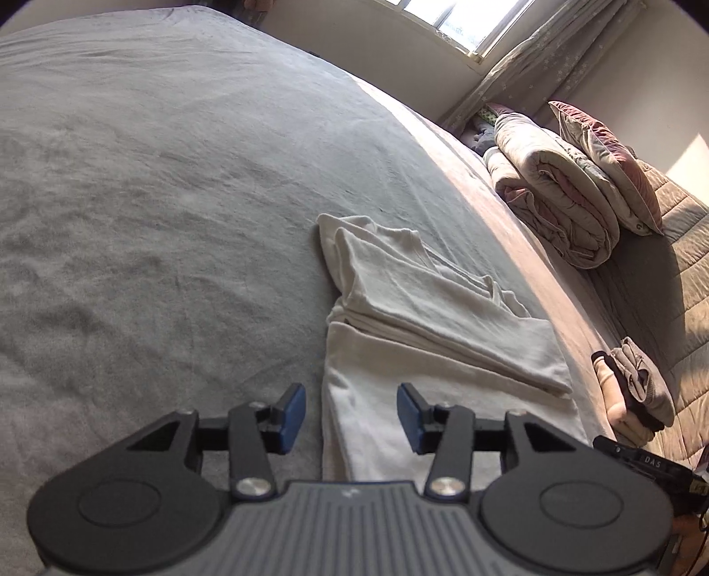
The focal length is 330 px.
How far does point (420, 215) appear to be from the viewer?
1.482 feet

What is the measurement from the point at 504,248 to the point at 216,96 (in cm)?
57.7

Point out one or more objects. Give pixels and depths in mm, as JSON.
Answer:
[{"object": "white T-shirt", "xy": [426, 319], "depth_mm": 280}, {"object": "pillow", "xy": [607, 155], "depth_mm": 761}, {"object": "grey bed sheet", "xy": [155, 200], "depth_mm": 215}]

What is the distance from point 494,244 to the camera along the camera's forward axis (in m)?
0.574

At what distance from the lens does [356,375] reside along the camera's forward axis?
0.719ft

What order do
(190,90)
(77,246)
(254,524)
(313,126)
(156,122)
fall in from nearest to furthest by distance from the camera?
(254,524)
(77,246)
(156,122)
(190,90)
(313,126)

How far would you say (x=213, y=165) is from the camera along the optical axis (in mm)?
281

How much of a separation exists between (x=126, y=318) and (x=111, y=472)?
0.128 meters

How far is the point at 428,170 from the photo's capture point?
25.41 inches

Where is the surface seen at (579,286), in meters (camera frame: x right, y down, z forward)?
(0.714, -0.079, 0.848)

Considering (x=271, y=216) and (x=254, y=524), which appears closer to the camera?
(x=254, y=524)

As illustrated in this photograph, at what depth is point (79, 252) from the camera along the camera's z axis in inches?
6.10

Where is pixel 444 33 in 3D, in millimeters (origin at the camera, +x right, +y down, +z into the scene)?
(680, -2000, 1681)

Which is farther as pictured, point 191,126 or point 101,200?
point 191,126

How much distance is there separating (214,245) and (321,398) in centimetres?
13.1

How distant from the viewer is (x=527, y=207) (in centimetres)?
90.4

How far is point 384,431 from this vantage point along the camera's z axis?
0.198 metres

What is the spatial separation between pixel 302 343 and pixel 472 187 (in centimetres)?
76.2
